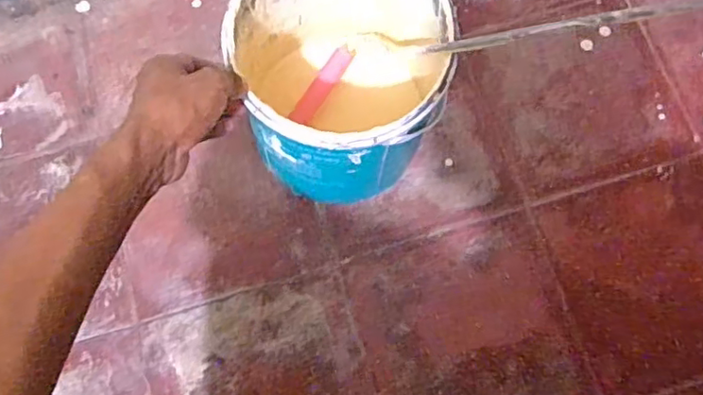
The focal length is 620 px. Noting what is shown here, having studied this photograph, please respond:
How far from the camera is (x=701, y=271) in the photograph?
640mm

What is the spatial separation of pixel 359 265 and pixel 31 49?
0.447 metres

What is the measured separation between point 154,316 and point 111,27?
1.088 ft

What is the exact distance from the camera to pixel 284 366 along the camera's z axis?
23.39 inches

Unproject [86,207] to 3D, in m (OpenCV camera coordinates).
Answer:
(-0.135, 0.005, 0.309)

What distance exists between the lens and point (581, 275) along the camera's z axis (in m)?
0.626

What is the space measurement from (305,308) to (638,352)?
326 millimetres

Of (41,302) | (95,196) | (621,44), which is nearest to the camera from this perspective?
(41,302)

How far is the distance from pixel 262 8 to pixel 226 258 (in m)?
0.247

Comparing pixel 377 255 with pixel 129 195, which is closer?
pixel 129 195

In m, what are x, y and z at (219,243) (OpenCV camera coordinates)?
(-0.133, 0.046, 0.618)

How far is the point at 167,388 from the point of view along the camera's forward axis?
586mm

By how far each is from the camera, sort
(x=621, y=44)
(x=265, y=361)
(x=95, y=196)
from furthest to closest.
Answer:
(x=621, y=44)
(x=265, y=361)
(x=95, y=196)

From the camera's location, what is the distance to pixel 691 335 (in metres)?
0.622

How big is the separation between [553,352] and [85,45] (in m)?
0.597

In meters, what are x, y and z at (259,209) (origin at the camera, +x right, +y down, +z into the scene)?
(-0.095, 0.012, 0.630)

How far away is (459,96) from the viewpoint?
2.207 feet

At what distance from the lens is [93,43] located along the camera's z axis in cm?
68.4

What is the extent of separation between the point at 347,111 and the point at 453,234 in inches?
6.53

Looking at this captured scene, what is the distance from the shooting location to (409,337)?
60.4 cm

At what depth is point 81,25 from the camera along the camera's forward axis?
692 millimetres

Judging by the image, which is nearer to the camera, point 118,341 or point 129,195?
point 129,195
